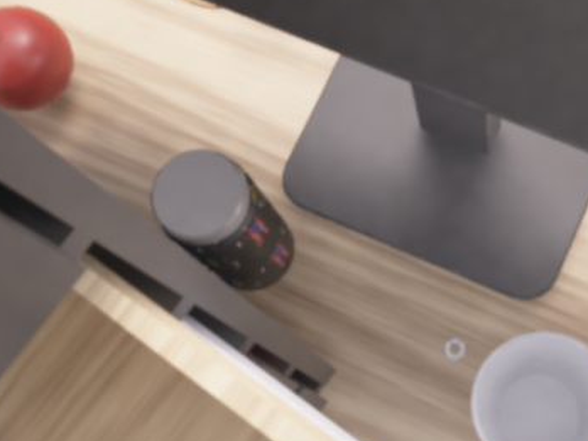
the cup at (544, 404) observed depth (millimeters) ... 686
nearer of the jar at (222, 218) and the spot at (479, 141) ... jar at (222, 218)
closer: the spot at (68, 129) or the spot at (213, 0) ... spot at (213, 0)
